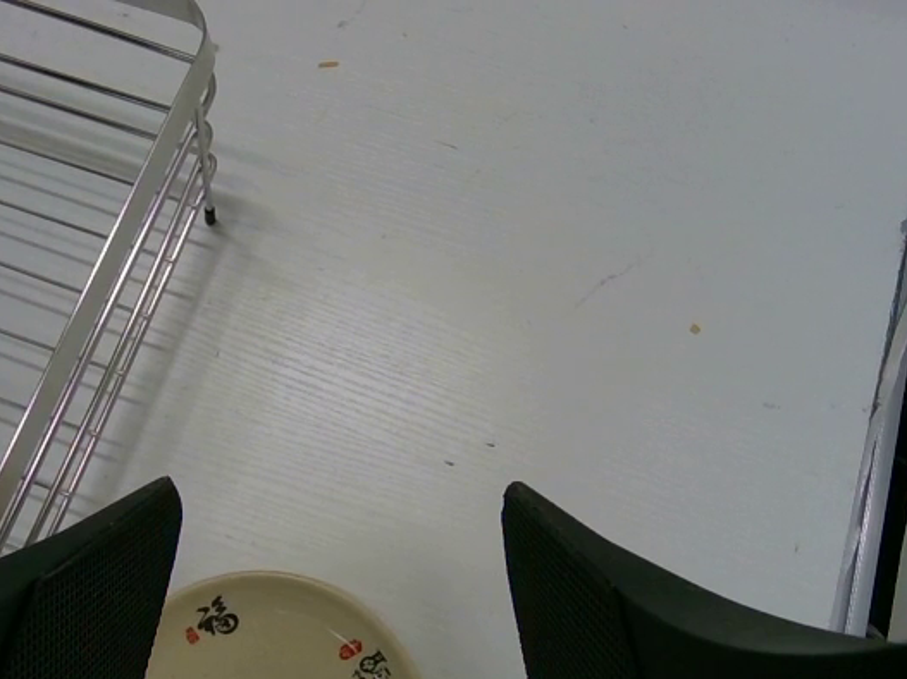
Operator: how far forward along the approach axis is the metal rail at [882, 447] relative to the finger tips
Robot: Roughly 12cm.
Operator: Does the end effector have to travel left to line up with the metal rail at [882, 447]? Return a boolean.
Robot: False
